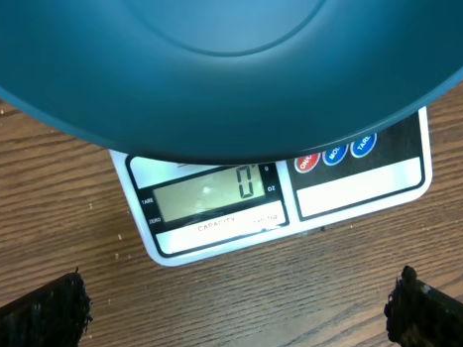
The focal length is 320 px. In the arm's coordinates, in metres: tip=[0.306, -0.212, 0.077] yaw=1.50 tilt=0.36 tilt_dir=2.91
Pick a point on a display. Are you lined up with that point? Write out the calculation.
Display: pixel (226, 187)
Spot straight below the gripper: (236, 232)
Error right in the picture ≈ -0.005 m
Error up in the picture ≈ 0.023 m
Picture right, in the arm's axes = (cos(yaw), sin(yaw)) = (cos(1.50), sin(1.50)) = (0.071, 0.997)
Picture up, in the arm's axes = (-sin(yaw), cos(yaw)) = (-0.997, 0.071)
Move = error right · picture right + error up · picture up = -0.005 · (0.071, 0.997) + 0.023 · (-0.997, 0.071) = (-0.023, -0.003) m
Goal = tip + move = (0.306, -0.212) + (-0.023, -0.003) = (0.283, -0.215) m
Length of the move = √((-0.023)² + (-0.003)²) = 0.023 m
Lined up (within 0.02 m)? 0.023 ≥ 0.02, so no
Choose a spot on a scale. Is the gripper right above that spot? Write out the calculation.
Scale: pixel (210, 209)
Spot straight below the gripper: (236, 232)
Error right in the picture ≈ -0.013 m
Error up in the picture ≈ 0.012 m
Picture right, in the arm's axes = (cos(yaw), sin(yaw)) = (cos(1.50), sin(1.50)) = (0.071, 0.997)
Picture up, in the arm's axes = (-sin(yaw), cos(yaw)) = (-0.997, 0.071)
Move = error right · picture right + error up · picture up = -0.013 · (0.071, 0.997) + 0.012 · (-0.997, 0.071) = (-0.013, -0.012) m
Goal = tip + move = (0.306, -0.212) + (-0.013, -0.012) = (0.293, -0.224) m
Length of the move = √((-0.013)² + (-0.012)²) = 0.018 m
Lined up (within 0.02 m)? 0.018 < 0.02, so yes
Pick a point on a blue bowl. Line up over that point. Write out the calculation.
Blue bowl: pixel (183, 80)
Spot straight below the gripper: (236, 232)
Error right in the picture ≈ -0.022 m
Error up in the picture ≈ 0.069 m
Picture right, in the arm's axes = (cos(yaw), sin(yaw)) = (cos(1.50), sin(1.50)) = (0.071, 0.997)
Picture up, in the arm's axes = (-sin(yaw), cos(yaw)) = (-0.997, 0.071)
Move = error right · picture right + error up · picture up = -0.022 · (0.071, 0.997) + 0.069 · (-0.997, 0.071) = (-0.070, -0.017) m
Goal = tip + move = (0.306, -0.212) + (-0.070, -0.017) = (0.236, -0.229) m
Length of the move = √((-0.070)² + (-0.017)²) = 0.072 m
Lined up before the move (within 0.02 m)? 0.072 ≥ 0.02, so no
